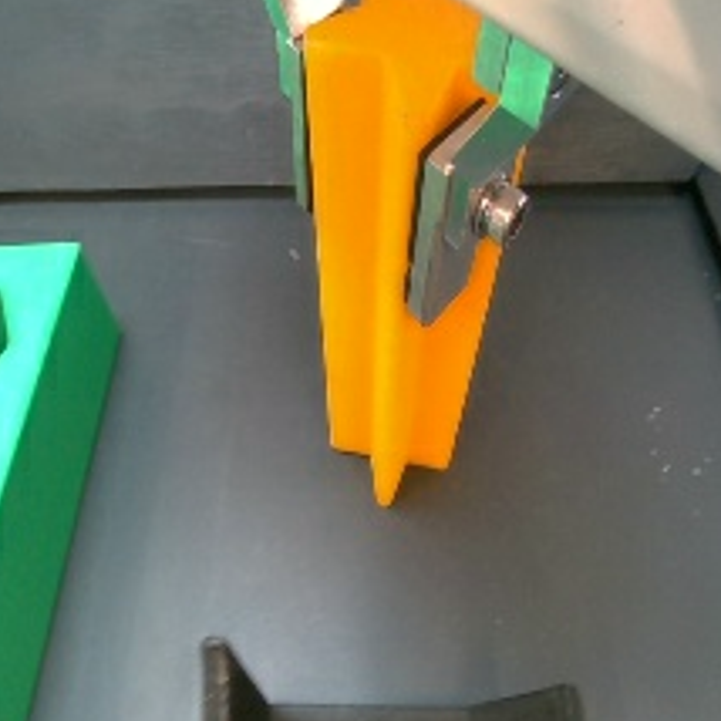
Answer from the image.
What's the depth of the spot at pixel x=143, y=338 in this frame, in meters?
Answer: around 0.274 meters
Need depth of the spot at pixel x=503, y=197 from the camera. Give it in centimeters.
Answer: around 12.6 centimeters
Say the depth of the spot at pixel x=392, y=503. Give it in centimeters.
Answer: around 23.0 centimeters
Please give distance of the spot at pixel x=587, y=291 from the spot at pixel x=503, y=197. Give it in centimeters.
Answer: around 17.3 centimeters
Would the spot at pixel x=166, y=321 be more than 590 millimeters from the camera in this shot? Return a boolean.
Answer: false
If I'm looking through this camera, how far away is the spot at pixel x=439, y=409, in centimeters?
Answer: around 19.8 centimeters
